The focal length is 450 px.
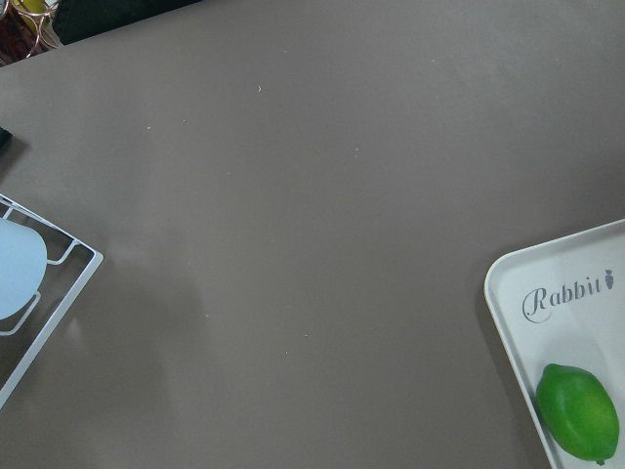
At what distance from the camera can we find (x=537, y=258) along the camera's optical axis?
40.2cm

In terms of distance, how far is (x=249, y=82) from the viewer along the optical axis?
472 mm

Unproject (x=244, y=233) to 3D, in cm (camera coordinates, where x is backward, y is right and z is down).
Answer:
(-42.7, -6.4, -0.4)

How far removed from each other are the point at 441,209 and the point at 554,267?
10.9 centimetres

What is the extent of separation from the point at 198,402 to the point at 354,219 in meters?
0.211

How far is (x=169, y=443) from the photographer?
1.242 feet

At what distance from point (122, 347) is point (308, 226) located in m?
0.198

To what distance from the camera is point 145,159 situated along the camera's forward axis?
0.454 meters

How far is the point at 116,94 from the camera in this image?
0.478 metres

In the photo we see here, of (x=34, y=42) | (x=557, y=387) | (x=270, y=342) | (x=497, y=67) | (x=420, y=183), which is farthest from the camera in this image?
(x=34, y=42)

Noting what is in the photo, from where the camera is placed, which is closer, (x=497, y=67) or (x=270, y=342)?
(x=270, y=342)

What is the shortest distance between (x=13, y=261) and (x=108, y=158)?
0.167 metres

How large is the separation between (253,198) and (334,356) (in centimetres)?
16.5

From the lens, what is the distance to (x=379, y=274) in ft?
1.340

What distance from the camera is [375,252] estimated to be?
414 millimetres

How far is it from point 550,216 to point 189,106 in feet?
1.202

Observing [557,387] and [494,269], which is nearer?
[557,387]

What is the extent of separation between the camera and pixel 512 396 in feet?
1.224

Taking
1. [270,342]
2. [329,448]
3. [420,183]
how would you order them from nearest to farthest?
[329,448], [270,342], [420,183]

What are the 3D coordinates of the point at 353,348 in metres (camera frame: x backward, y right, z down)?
(-0.391, 0.034, 0.096)

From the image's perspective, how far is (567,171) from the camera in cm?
42.5

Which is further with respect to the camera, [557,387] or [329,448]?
[329,448]

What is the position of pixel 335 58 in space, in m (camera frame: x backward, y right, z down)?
(-0.474, 0.023, -0.187)
